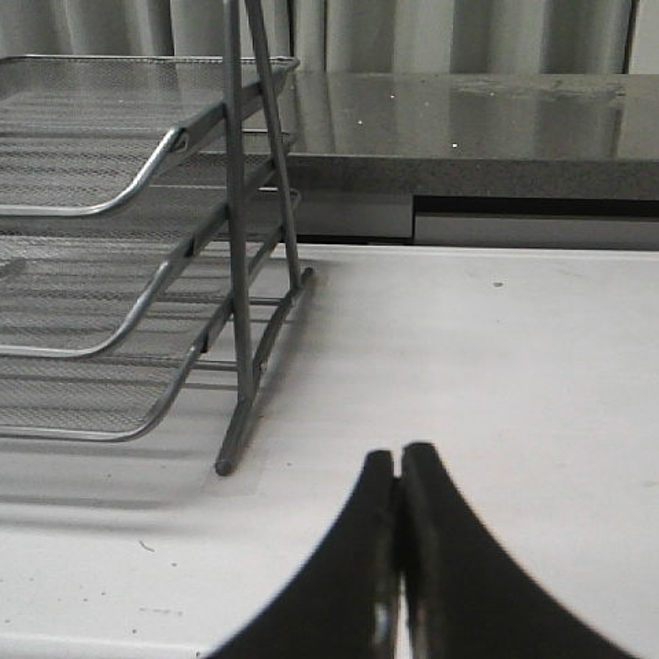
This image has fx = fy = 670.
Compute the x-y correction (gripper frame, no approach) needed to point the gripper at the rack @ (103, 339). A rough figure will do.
left: 0.14 m, then down: 0.06 m
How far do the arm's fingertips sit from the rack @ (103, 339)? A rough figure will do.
0.26 m
